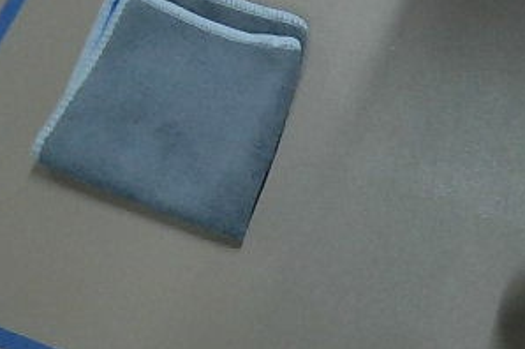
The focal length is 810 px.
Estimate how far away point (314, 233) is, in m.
0.450
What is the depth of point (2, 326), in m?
0.433
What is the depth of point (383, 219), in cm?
45.3
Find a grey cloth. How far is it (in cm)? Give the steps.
Position in the image: (168, 118)
Edge pixels: (79, 60), (278, 135)
Apparent size = sqrt((278 - 79)**2 + (135 - 60)**2) = 213 px
Actual size ~ 12.4 cm
Distance from the camera = focal length * actual size / apparent size = 810 * 12.4 / 213 = 47.2 cm
